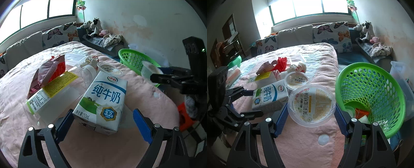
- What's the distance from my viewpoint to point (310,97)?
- about 11.6 cm
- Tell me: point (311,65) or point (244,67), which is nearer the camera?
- point (311,65)
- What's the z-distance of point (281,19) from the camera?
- about 151.6 cm
